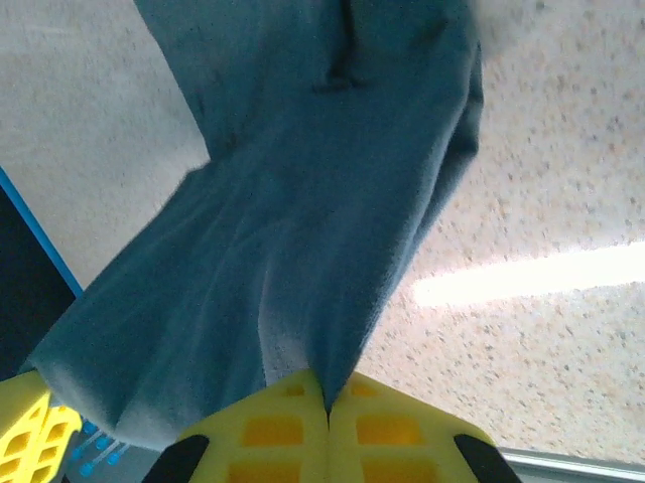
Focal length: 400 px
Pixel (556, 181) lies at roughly 21.0 centimeters from the camera.
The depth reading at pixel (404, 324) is 31.1 centimeters.
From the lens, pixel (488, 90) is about 20.8 centimeters away.
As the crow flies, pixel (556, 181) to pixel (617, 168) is 2.7 centimeters.
